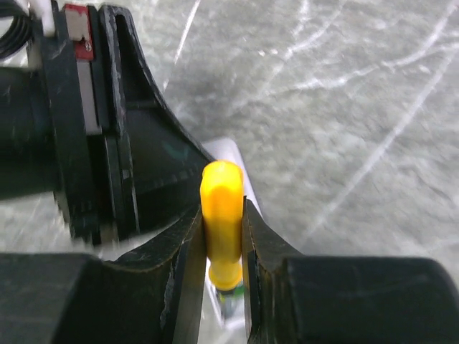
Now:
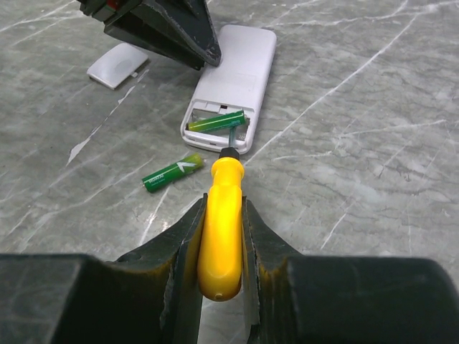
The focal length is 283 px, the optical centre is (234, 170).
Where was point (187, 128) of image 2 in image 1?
hidden
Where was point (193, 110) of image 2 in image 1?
hidden
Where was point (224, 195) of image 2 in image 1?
moved
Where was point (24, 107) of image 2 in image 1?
hidden
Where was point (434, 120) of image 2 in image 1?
[447, 238]
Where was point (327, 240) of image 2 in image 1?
out of view
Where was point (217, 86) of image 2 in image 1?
hidden
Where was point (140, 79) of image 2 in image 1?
hidden
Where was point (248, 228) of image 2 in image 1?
on the gripper
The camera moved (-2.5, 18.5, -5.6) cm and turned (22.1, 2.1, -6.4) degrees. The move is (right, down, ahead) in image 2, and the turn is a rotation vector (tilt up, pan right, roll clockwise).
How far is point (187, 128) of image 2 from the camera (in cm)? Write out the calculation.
Match in image 1: hidden, so can't triangulate
Estimated depth ≈ 21.0 cm
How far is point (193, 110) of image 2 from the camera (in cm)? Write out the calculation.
Match in image 1: hidden, so can't triangulate
Estimated depth ≈ 21.8 cm
